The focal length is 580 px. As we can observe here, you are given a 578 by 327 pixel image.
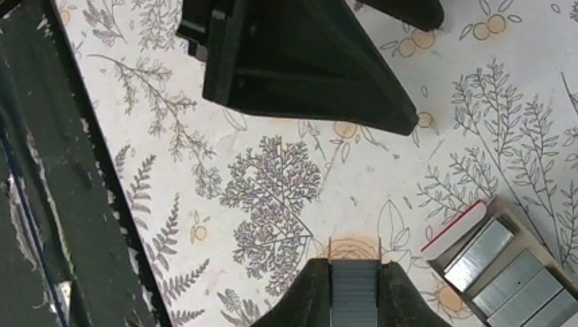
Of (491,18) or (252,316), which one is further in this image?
(252,316)

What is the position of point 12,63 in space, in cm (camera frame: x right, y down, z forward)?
(-17.9, -6.4, 40.9)

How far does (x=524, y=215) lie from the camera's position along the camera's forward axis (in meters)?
0.26

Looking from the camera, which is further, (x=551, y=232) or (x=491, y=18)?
(x=491, y=18)

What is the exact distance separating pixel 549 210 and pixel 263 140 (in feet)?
0.51

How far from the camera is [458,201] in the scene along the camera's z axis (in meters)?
0.28

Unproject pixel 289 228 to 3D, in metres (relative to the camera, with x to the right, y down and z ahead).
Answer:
(0.001, 0.035, 0.313)

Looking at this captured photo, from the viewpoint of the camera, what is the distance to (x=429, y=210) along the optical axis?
283mm

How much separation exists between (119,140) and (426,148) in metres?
0.19

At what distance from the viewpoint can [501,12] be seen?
0.923 ft

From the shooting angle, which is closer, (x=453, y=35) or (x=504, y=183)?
(x=504, y=183)

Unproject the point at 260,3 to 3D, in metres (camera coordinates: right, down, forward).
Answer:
(-0.009, -0.053, 0.201)

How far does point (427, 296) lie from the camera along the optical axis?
0.28m

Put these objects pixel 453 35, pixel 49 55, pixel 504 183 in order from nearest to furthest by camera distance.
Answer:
pixel 504 183
pixel 453 35
pixel 49 55

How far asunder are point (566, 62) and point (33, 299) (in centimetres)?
33.3

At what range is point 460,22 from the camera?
290 mm

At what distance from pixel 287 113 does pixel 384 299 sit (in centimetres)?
13.6

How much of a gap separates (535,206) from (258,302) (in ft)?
0.50

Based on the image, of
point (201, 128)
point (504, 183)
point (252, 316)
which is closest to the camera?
point (504, 183)

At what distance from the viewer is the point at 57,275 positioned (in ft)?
1.21

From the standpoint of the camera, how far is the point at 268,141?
1.067 ft

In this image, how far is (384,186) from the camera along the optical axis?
0.965ft

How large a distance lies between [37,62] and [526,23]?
0.30 m
